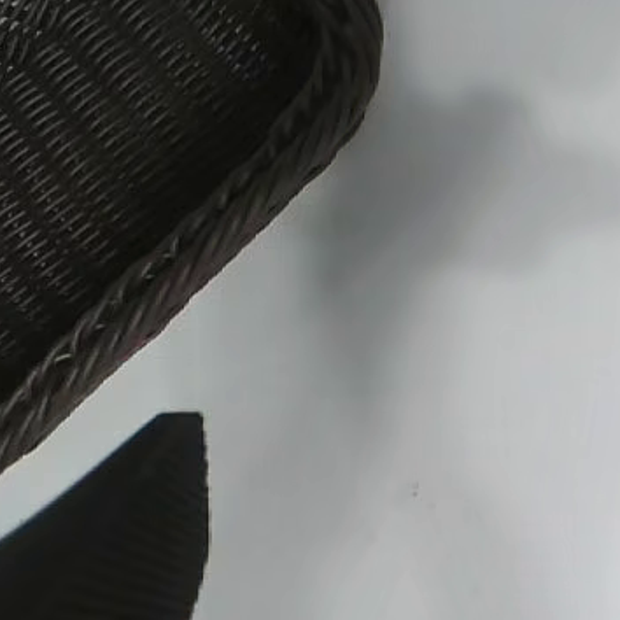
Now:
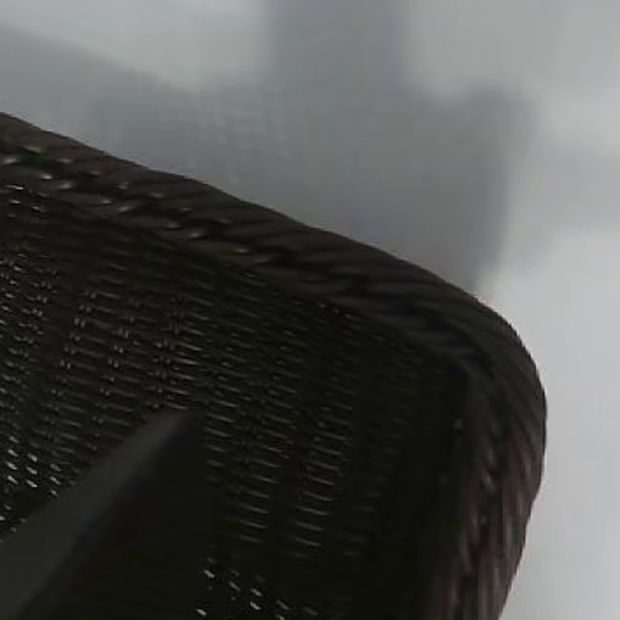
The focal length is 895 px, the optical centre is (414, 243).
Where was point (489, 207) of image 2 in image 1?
[484, 207]
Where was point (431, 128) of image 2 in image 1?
[428, 129]
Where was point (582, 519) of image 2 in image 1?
[572, 512]
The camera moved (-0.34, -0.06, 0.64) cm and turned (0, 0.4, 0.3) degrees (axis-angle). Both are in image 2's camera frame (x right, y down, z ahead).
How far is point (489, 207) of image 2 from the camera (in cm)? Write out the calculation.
In image 1: (484, 207)
Lens distortion: small
Corrected for the turn = (484, 207) rotated by (0, -0.4, -0.3) degrees = (478, 207)
Parallax in x = 478 − 489 = -11 px
Pixels from centre = 478 − 414 = 64 px
Depth = (focal length × move right − pixels from centre × move ahead) ÷ parallax = (895 × (-0.34) − 64 × 0.64) ÷ (-11) = (-304.3 − 40.96) ÷ (-11) = -345.26 ÷ (-11) = 31.4 cm
